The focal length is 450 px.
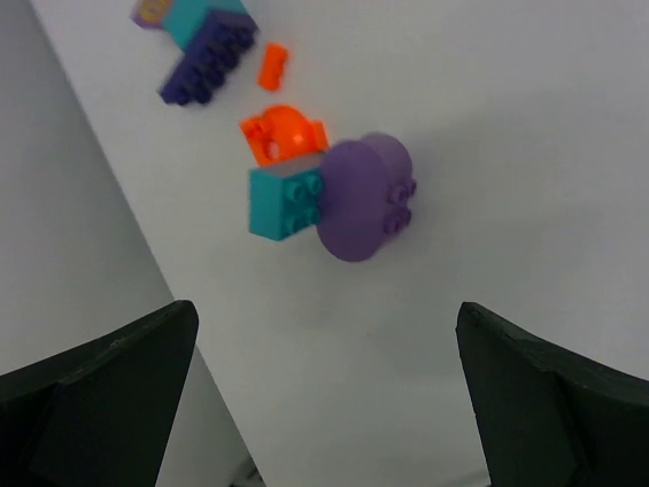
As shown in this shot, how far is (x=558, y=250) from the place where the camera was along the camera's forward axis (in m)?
0.21

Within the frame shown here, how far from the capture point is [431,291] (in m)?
0.25

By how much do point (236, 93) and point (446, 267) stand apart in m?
0.17

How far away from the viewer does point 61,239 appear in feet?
1.33

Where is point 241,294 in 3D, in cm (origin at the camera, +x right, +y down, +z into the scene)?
(-6.2, 3.8, 33.8)

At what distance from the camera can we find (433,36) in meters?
0.21

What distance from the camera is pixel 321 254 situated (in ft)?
0.94

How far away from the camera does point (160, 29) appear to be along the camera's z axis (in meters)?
0.26

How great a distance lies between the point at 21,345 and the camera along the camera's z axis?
1.193 ft

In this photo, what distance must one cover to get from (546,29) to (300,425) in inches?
12.07

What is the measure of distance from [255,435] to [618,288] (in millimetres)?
308

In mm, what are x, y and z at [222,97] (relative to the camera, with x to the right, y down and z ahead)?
(-65, -93, 291)

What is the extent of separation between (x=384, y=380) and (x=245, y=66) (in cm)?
21.5

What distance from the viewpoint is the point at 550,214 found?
207 mm

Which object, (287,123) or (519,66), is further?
(287,123)

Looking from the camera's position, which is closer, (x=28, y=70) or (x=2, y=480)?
(x=2, y=480)

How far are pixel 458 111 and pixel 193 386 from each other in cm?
38.6

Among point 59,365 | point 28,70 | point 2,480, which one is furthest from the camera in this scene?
point 28,70

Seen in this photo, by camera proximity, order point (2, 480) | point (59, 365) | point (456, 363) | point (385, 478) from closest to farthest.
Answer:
point (2, 480) → point (59, 365) → point (456, 363) → point (385, 478)

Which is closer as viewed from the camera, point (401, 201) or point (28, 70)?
point (401, 201)

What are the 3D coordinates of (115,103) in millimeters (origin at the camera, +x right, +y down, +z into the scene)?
(-158, -106, 348)

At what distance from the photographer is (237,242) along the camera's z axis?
32.4 cm

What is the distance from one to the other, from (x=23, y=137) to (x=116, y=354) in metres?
0.39
